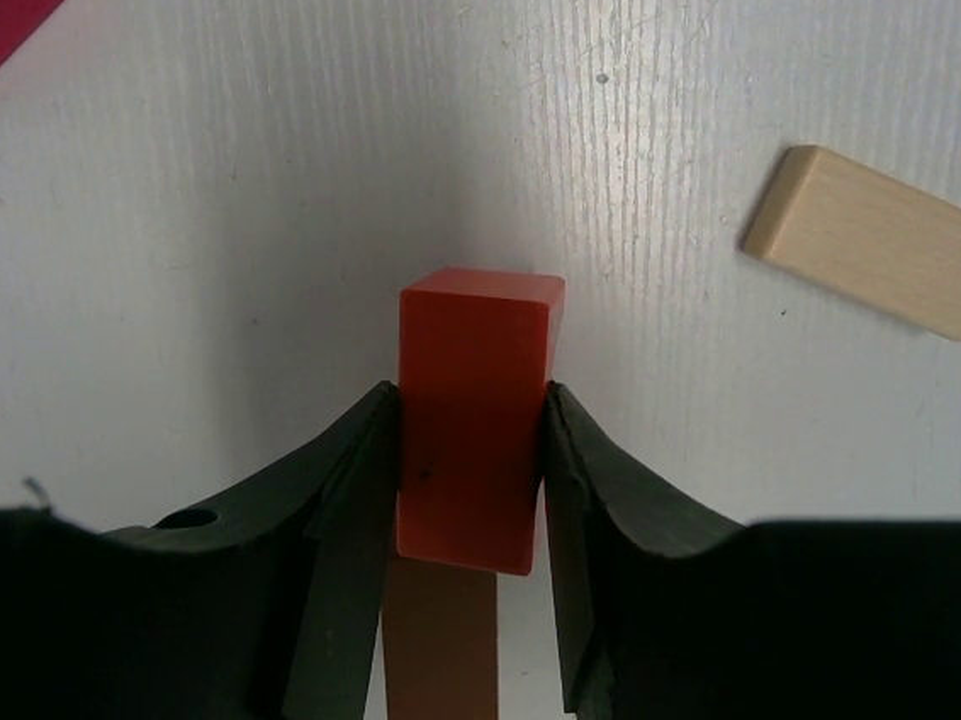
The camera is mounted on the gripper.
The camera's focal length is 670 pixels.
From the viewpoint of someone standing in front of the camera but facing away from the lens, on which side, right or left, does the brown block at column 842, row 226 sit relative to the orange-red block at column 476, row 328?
Right.

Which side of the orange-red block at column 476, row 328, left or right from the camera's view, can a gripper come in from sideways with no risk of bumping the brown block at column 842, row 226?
Left.

